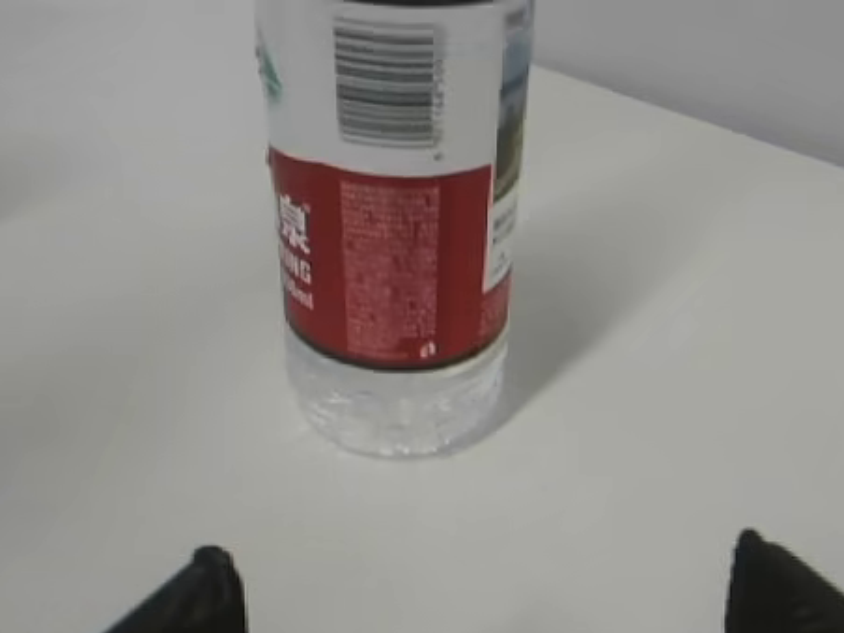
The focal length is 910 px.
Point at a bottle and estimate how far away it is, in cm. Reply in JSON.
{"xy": [394, 98], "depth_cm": 18.6}
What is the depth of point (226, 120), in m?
0.419
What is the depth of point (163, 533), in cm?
23.0
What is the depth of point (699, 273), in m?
0.343
